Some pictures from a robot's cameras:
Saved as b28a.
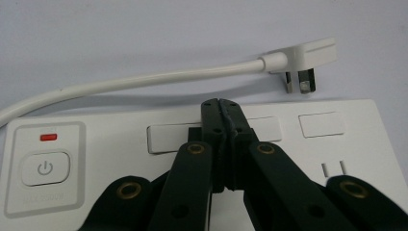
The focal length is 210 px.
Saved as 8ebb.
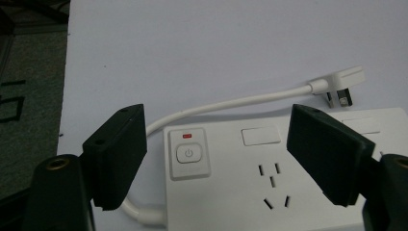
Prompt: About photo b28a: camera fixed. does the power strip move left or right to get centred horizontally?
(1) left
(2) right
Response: 2

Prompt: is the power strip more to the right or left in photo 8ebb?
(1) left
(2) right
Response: 2

